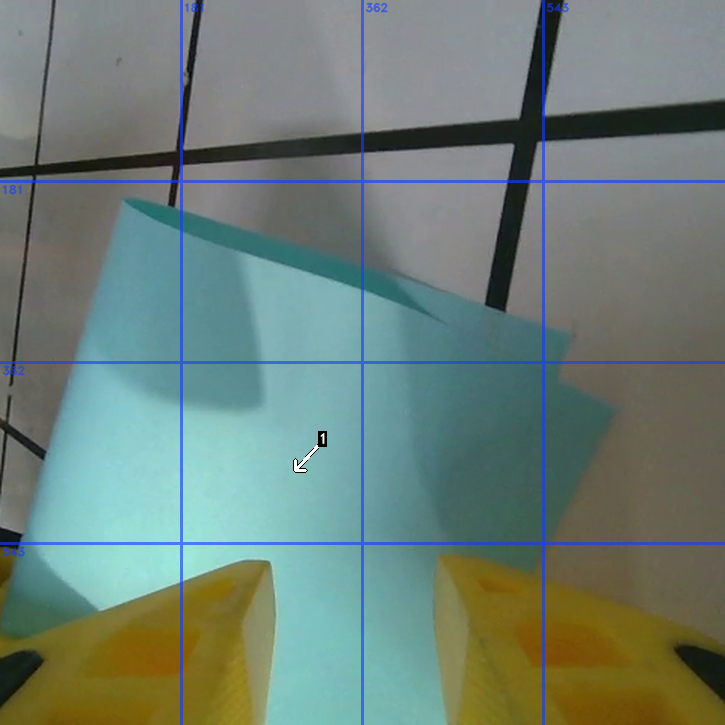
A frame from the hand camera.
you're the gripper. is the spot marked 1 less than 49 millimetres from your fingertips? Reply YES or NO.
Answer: YES
